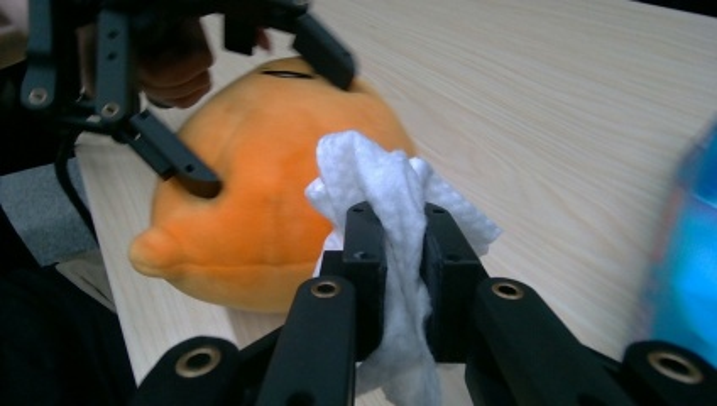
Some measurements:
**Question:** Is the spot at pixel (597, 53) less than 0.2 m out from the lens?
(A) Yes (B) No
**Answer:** (B)

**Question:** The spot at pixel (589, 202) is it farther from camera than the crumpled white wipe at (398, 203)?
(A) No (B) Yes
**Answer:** (B)

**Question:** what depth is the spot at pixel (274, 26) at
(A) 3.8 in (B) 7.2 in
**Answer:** (B)

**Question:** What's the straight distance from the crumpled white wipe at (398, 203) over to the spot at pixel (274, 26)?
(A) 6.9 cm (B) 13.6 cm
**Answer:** (B)

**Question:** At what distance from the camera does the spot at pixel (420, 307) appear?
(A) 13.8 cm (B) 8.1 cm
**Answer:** (B)

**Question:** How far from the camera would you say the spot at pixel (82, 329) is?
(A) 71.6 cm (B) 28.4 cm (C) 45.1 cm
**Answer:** (B)

